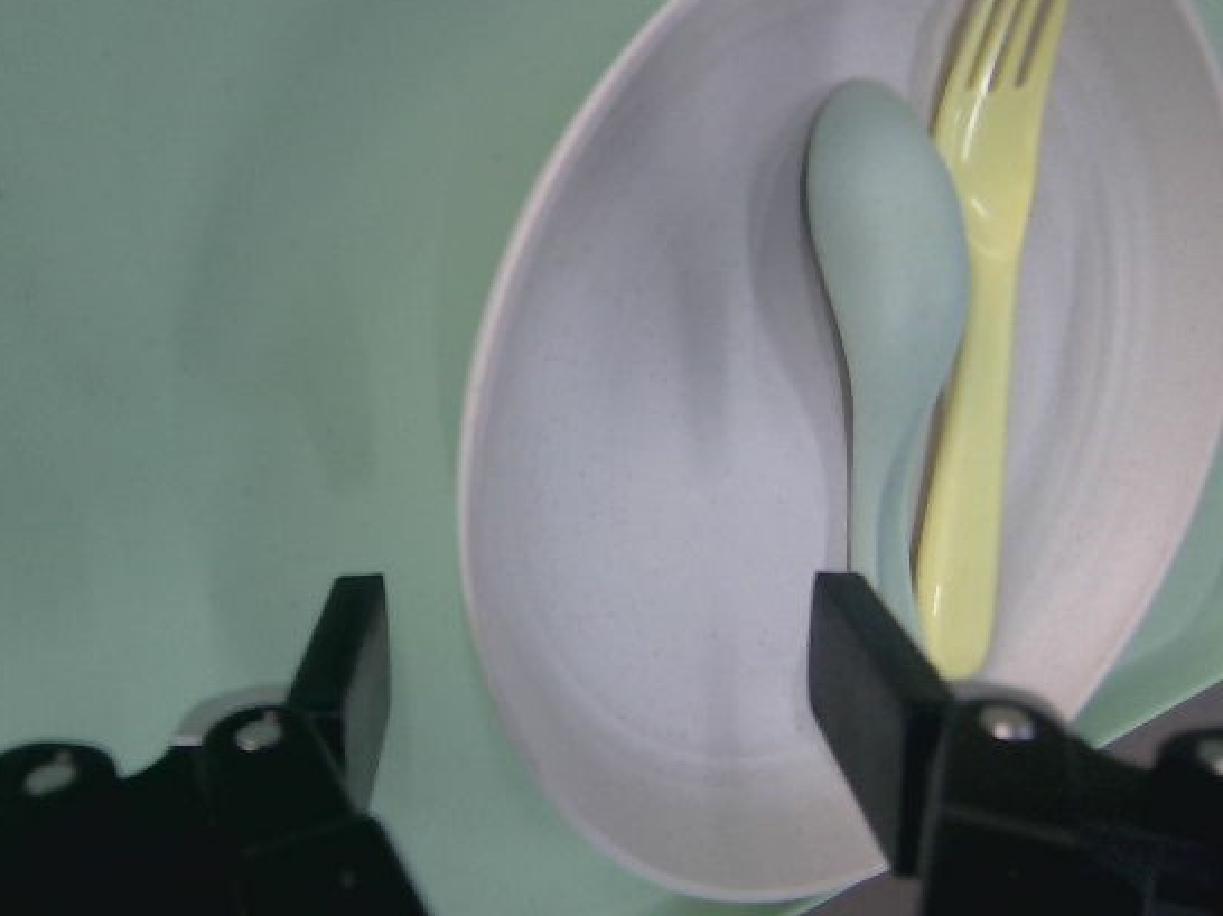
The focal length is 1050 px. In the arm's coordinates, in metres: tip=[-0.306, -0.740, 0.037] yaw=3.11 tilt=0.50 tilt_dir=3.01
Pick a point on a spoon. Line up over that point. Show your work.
Spoon: at (888, 222)
Where the gripper would land: (523, 566)
Offset right in the picture ~ 0.068 m
Offset up in the picture ~ 0.056 m
Picture right, in the arm's axes = (cos(yaw), sin(yaw)) = (cos(3.11), sin(3.11)) = (-1.000, 0.032)
Picture up, in the arm's axes = (-sin(yaw), cos(yaw)) = (-0.032, -1.000)
Move = offset right * picture right + offset up * picture up = 0.068 * (-1.000, 0.032) + 0.056 * (-0.032, -1.000) = (-0.070, -0.054) m
Goal = tip + move = (-0.306, -0.740) + (-0.070, -0.054) = (-0.376, -0.794) m
Distance to move = sqrt((-0.070)**2 + (-0.054)**2) = 0.088 m
Already lined up (within 0.02 m)? 0.088 >= 0.02, so no
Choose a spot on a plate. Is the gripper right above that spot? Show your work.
Plate: at (652, 480)
Where the gripper would land: (523, 566)
Offset right in the picture ~ 0.030 m
Offset up in the picture ~ 0.008 m
Picture right, in the arm's axes = (cos(yaw), sin(yaw)) = (cos(3.11), sin(3.11)) = (-1.000, 0.032)
Picture up, in the arm's axes = (-sin(yaw), cos(yaw)) = (-0.032, -1.000)
Move = offset right * picture right + offset up * picture up = 0.030 * (-1.000, 0.032) + 0.008 * (-0.032, -1.000) = (-0.030, -0.007) m
Goal = tip + move = (-0.306, -0.740) + (-0.030, -0.007) = (-0.336, -0.747) m
Distance to move = sqrt((-0.030)**2 + (-0.007)**2) = 0.031 m
Lined up (within 0.02 m)? 0.031 >= 0.02, so no
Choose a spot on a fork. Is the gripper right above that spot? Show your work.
Fork: at (995, 88)
Where the gripper would land: (523, 566)
Offset right in the picture ~ 0.103 m
Offset up in the picture ~ 0.078 m
Picture right, in the arm's axes = (cos(yaw), sin(yaw)) = (cos(3.11), sin(3.11)) = (-1.000, 0.032)
Picture up, in the arm's axes = (-sin(yaw), cos(yaw)) = (-0.032, -1.000)
Move = offset right * picture right + offset up * picture up = 0.103 * (-1.000, 0.032) + 0.078 * (-0.032, -1.000) = (-0.105, -0.075) m
Goal = tip + move = (-0.306, -0.740) + (-0.105, -0.075) = (-0.411, -0.815) m
Distance to move = sqrt((-0.105)**2 + (-0.075)**2) = 0.129 m
Lined up (within 0.02 m)? 0.129 >= 0.02, so no
